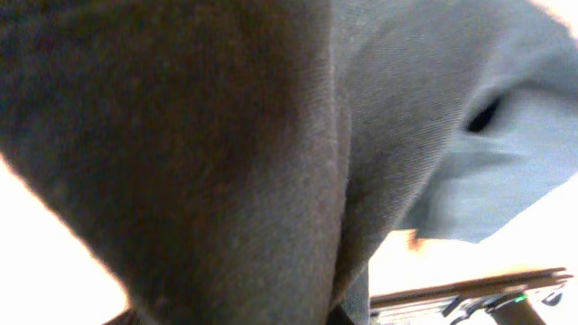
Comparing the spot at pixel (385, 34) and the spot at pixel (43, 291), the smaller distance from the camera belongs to the spot at pixel (385, 34).
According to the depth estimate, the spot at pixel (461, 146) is 22.6 cm from the camera.
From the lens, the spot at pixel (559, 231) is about 40.3 cm away.
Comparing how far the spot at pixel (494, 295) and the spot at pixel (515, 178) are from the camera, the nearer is the spot at pixel (515, 178).
